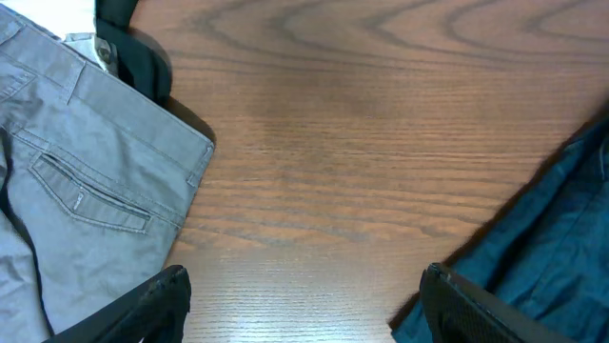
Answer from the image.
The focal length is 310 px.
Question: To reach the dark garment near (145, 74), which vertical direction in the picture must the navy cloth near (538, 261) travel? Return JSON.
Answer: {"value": "up"}

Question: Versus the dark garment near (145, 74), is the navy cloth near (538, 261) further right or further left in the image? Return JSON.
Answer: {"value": "right"}

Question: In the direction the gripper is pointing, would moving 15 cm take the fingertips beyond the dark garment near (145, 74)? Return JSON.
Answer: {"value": false}

